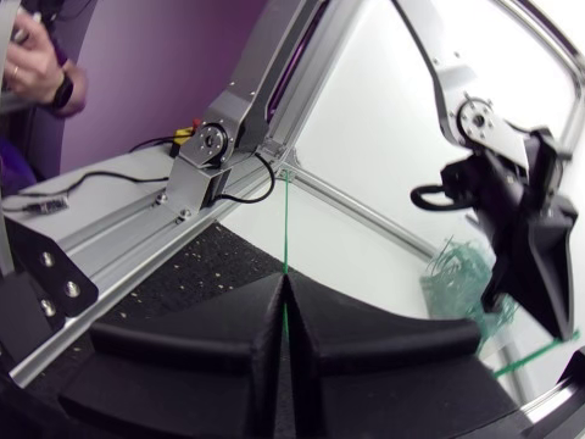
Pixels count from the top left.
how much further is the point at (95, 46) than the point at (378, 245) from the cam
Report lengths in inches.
6.5
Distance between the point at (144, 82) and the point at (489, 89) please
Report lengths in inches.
62.2
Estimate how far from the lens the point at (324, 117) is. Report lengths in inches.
26.6
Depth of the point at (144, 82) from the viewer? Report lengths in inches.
49.0
